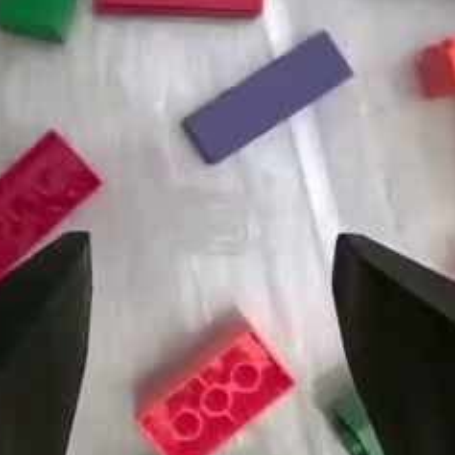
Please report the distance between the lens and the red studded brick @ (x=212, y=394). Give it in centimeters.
The red studded brick @ (x=212, y=394) sits about 26.4 cm away.

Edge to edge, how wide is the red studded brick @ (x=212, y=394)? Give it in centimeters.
Maybe 3.6 cm.

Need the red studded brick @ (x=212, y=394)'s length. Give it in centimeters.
Roughly 6.4 cm.

